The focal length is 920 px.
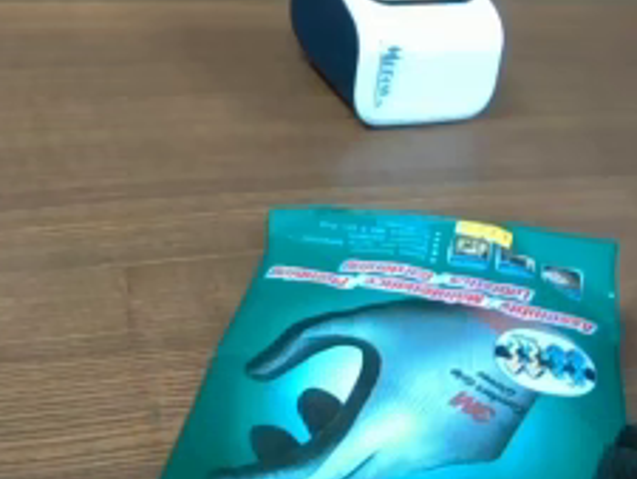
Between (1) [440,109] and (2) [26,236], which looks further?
(1) [440,109]

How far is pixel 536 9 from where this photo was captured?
0.698 m

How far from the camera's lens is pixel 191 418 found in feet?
0.995

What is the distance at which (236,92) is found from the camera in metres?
0.519

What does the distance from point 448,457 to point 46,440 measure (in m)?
0.126

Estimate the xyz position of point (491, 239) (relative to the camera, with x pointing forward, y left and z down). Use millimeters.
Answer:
(386, -66, -1)

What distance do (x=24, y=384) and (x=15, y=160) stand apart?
0.146m

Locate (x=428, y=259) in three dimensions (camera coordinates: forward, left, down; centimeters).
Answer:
(37.1, -4.0, 0.7)

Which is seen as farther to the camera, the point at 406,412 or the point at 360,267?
the point at 360,267

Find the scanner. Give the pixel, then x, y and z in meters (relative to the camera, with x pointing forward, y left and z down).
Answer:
(394,12), at (0.489, -0.038, -0.119)

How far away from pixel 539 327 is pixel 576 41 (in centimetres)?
37.4

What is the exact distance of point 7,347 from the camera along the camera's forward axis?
327 millimetres

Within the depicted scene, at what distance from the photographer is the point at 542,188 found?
1.622ft

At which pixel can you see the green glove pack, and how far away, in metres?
[411,409], 0.307 metres

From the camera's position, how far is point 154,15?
22.92 inches

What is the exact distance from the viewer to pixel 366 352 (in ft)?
1.075

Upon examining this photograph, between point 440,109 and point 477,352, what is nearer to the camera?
point 477,352

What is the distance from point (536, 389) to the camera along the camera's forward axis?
31.8 centimetres

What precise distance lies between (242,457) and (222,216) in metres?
0.152
